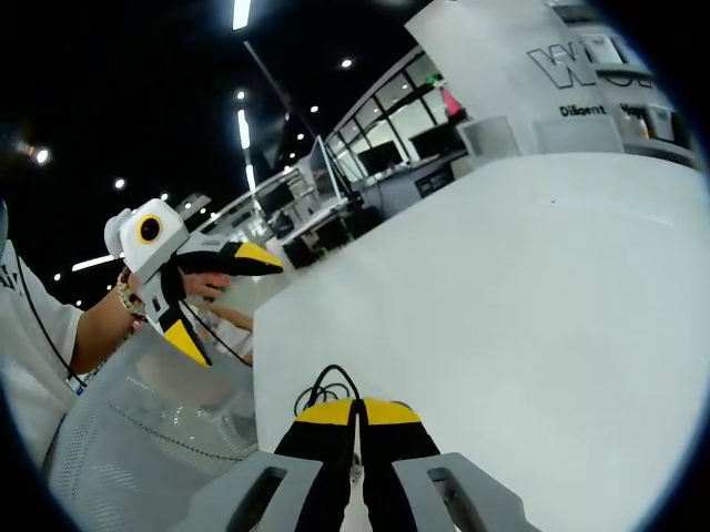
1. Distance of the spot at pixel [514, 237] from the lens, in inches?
It's roughly 11.4 inches from the lens.
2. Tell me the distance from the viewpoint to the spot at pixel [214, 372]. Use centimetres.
Somewhere near 28.1 centimetres.
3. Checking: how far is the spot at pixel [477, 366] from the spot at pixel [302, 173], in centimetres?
Estimated: 548.6 centimetres.
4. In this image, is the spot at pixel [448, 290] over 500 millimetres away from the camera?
no
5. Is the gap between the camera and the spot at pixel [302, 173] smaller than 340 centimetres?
no
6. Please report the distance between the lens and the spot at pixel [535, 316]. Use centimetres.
Approximately 16.9 centimetres.
